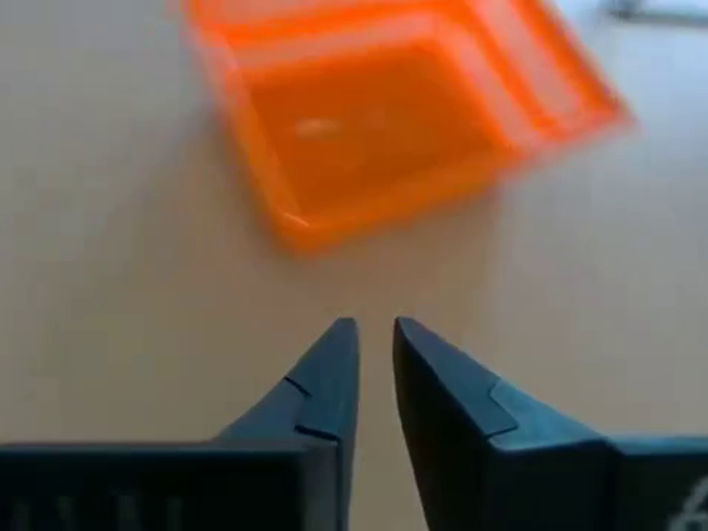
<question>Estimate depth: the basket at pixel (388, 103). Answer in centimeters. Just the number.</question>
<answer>24.1</answer>
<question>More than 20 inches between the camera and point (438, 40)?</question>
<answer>Nope.</answer>
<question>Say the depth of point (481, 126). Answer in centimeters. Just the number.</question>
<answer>25.1</answer>
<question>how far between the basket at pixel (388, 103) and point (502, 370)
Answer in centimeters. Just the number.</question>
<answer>13.9</answer>
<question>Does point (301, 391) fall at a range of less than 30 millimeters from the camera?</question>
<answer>Nope.</answer>
